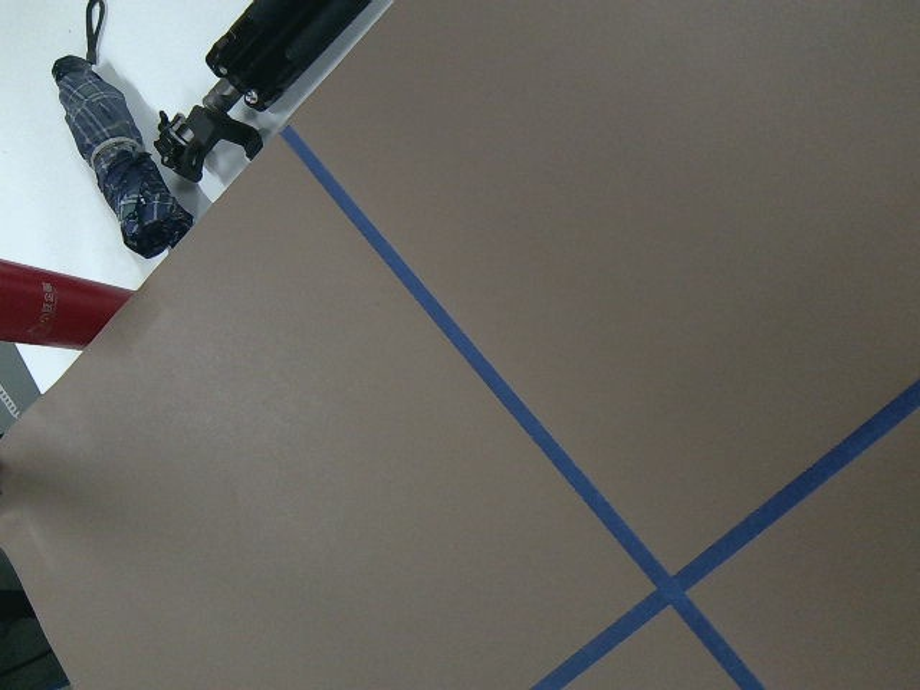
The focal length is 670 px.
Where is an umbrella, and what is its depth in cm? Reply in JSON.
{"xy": [154, 222], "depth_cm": 59.2}
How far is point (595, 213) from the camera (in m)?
0.401
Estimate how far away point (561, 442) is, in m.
0.394
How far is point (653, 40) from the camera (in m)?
0.400
